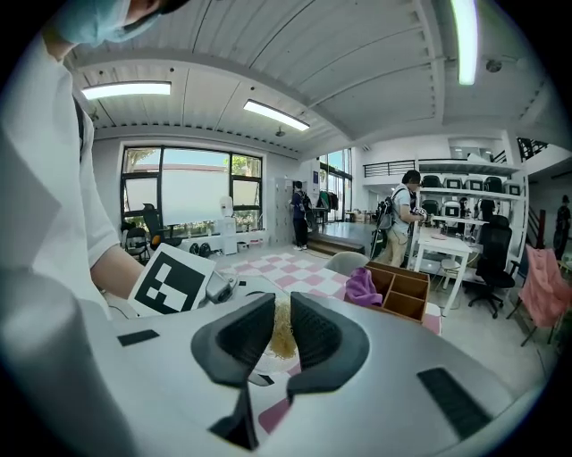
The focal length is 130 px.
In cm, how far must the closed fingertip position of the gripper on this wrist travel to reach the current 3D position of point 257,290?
7.7

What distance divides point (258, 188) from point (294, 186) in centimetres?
106.5

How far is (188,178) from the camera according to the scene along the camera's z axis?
2666 mm

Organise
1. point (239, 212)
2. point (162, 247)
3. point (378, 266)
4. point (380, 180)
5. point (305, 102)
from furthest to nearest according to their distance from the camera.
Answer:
point (380, 180) → point (239, 212) → point (305, 102) → point (378, 266) → point (162, 247)

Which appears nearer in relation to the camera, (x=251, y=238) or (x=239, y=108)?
(x=239, y=108)

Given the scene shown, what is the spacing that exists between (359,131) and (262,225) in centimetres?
360.9

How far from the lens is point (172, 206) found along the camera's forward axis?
2526 mm

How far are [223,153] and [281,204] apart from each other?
206.7 centimetres

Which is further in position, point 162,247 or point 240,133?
point 240,133

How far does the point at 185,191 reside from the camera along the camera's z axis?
2668mm

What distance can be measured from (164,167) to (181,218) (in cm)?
124.0

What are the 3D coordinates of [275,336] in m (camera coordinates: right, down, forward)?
(-0.007, 0.092, 0.095)

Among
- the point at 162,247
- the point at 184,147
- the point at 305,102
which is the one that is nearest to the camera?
the point at 162,247

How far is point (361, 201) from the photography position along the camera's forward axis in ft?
18.433

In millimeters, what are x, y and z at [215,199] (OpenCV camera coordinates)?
(-1735, -689, 3165)

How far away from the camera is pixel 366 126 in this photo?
2.275 metres

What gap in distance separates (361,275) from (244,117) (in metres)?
3.125

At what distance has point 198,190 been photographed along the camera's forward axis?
2.868 m

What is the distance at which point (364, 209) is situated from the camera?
5720mm

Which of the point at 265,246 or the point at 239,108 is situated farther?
the point at 265,246

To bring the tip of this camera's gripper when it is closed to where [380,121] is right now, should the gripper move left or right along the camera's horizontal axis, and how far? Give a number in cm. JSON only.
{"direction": "right", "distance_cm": 197.5}

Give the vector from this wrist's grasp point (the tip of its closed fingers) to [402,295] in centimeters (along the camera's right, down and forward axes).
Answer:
(29.0, 11.3, 13.3)

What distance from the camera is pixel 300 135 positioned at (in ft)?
9.827

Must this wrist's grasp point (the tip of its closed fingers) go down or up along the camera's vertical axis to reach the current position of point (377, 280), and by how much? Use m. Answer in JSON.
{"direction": "down", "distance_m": 0.105}

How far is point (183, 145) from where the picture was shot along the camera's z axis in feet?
7.891

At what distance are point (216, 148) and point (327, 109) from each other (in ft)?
8.666

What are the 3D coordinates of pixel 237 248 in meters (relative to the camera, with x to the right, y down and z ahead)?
(-1.132, 0.529, 3.117)
